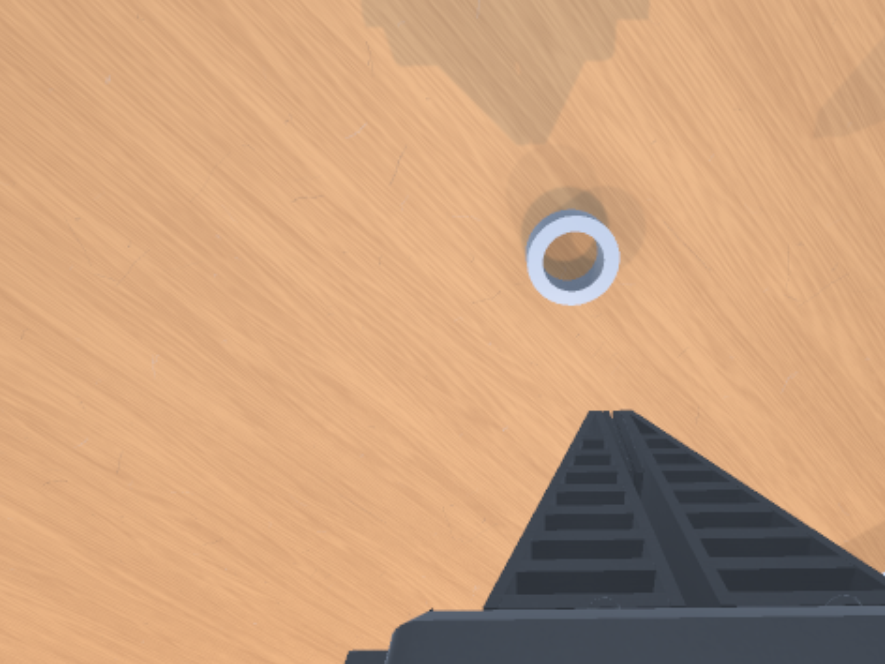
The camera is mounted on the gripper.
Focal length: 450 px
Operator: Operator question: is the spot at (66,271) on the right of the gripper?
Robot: no
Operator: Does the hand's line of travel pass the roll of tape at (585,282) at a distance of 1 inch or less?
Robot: yes
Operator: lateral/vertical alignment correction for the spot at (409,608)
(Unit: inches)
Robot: left: 4.4 inches, then down: 10.5 inches
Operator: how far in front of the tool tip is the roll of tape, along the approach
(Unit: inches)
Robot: 4.7 inches
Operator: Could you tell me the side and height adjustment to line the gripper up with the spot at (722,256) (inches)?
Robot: right: 3.5 inches, then up: 0.9 inches
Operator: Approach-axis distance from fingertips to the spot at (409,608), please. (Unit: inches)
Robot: 5.3 inches
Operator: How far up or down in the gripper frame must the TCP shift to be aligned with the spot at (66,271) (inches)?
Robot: up: 0.6 inches
